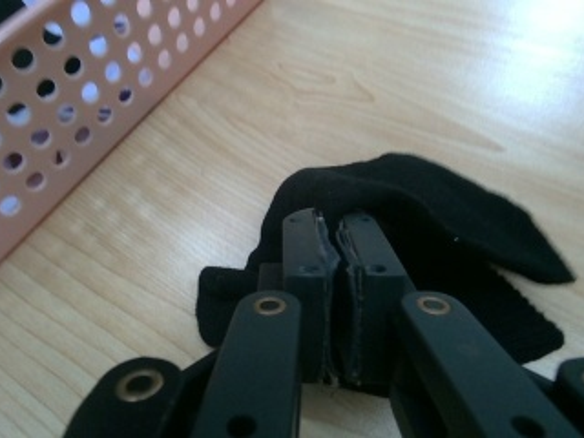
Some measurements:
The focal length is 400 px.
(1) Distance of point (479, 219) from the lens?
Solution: 0.172 meters
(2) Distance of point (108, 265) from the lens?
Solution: 0.184 meters
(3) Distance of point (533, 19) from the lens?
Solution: 0.242 meters
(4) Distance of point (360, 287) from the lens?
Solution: 0.079 meters
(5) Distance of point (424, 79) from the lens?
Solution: 0.225 meters
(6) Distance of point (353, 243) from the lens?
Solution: 0.090 meters
